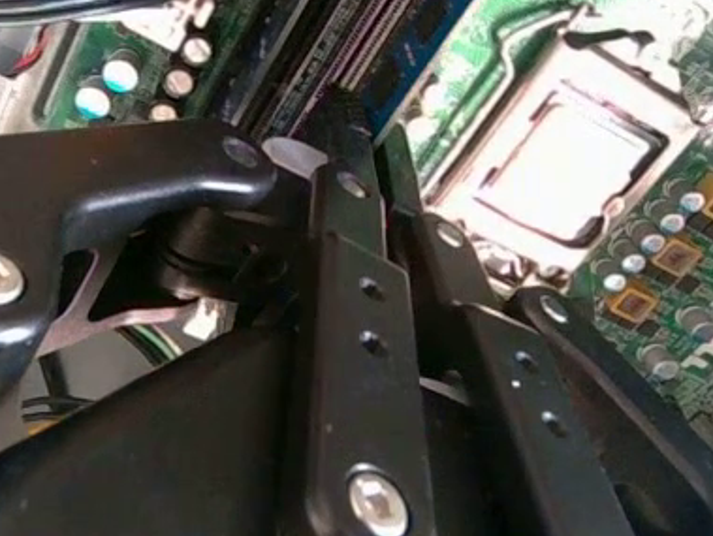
Query: Work out how far the processor at (572, 170) is from the camera's viewpoint.
A. 9 centimetres
B. 19 centimetres
Result: B
Query: The spot at (158, 102) is further than the spot at (44, 446) by how much?
A. 15 centimetres
B. 10 centimetres
Result: B
Query: Say the depth of the spot at (343, 42).
A. 16 centimetres
B. 31 centimetres
C. 9 centimetres
D. 5 centimetres
Result: A
Query: Estimate the distance between the camera and the spot at (121, 157).
A. 3 centimetres
B. 10 centimetres
C. 1 centimetre
D. 5 centimetres
Result: B
Query: How far does the camera sit from the spot at (646, 256)?
A. 21 centimetres
B. 38 centimetres
Result: A
